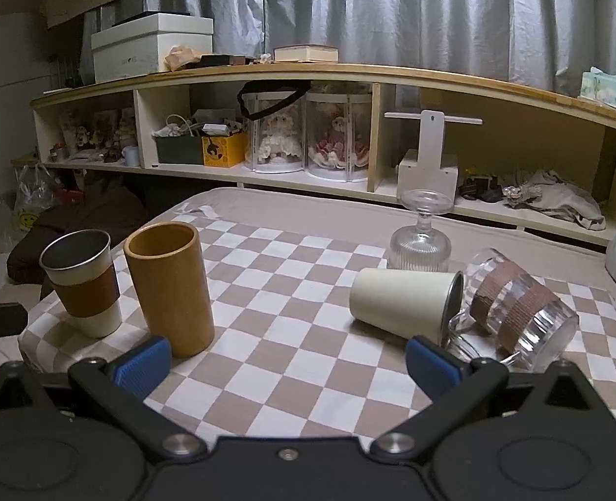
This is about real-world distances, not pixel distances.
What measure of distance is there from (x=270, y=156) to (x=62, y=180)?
1000 mm

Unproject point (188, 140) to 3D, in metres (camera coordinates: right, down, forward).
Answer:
(-0.353, -0.327, 1.008)

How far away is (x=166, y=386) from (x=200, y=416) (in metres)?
0.051

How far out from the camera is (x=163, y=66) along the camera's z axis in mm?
873

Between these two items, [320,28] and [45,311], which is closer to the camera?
[45,311]

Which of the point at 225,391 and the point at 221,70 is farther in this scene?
the point at 221,70

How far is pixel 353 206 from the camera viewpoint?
782 millimetres

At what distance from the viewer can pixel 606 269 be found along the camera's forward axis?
1.914 ft

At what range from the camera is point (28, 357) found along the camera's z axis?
34.1 cm

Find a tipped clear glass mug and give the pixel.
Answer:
(519, 308)

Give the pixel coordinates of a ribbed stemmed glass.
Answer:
(421, 237)

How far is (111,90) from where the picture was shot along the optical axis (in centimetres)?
93.9

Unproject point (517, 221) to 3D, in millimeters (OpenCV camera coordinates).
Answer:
(466, -63, 716)

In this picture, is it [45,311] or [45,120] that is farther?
[45,120]

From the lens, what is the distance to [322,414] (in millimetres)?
289

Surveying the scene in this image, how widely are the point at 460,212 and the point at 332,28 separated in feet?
2.157

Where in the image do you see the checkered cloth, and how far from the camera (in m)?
(294, 301), 0.428 m

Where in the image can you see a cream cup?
[404,303]

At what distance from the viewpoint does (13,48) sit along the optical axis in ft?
4.759

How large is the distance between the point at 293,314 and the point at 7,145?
7.661 feet

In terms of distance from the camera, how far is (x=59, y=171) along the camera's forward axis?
49.99 inches
